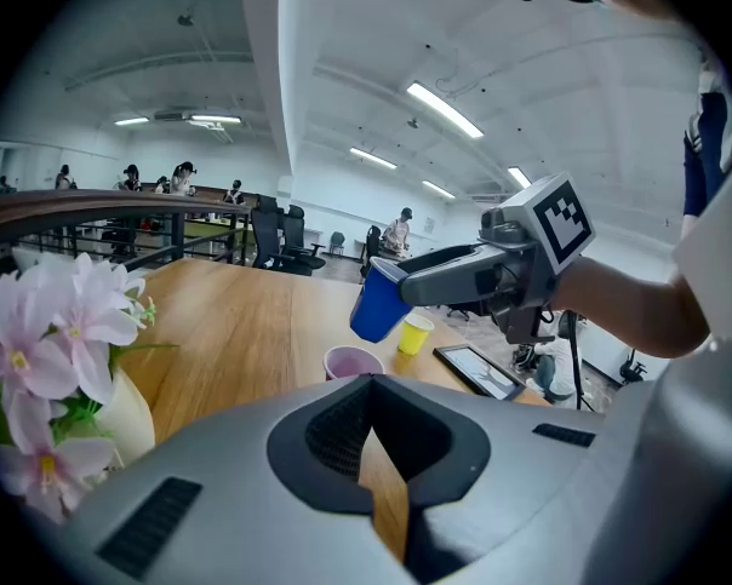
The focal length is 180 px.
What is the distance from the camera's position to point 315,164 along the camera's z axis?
4566mm

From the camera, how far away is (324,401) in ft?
0.24

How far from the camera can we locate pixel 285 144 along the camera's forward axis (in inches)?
94.18

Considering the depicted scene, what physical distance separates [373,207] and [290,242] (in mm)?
3905

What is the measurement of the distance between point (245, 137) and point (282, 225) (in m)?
4.21

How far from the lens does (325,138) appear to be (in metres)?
3.98

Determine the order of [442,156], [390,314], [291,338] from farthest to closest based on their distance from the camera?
[442,156] > [291,338] > [390,314]

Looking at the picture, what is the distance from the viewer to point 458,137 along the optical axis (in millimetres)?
2738

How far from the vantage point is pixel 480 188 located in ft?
15.03

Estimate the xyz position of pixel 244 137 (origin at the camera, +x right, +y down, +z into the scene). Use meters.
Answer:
(-3.350, -4.220, 3.519)

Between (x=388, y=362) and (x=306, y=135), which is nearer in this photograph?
(x=388, y=362)

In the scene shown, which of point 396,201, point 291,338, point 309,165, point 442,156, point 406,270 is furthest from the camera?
point 396,201

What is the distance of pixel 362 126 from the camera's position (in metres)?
3.28

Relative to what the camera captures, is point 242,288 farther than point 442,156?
No

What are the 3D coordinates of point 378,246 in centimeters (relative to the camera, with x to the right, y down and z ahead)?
(20.2, -73.4, 284.5)

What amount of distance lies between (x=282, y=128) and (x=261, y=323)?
2874 millimetres

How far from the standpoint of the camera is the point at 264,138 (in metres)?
3.75

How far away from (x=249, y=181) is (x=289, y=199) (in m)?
1.27

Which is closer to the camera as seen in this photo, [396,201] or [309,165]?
[309,165]

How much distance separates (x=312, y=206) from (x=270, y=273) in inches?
201.20

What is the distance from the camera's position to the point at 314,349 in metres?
0.33

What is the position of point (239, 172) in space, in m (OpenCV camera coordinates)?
(-3.502, -3.288, 3.901)

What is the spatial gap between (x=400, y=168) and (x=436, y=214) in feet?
6.80
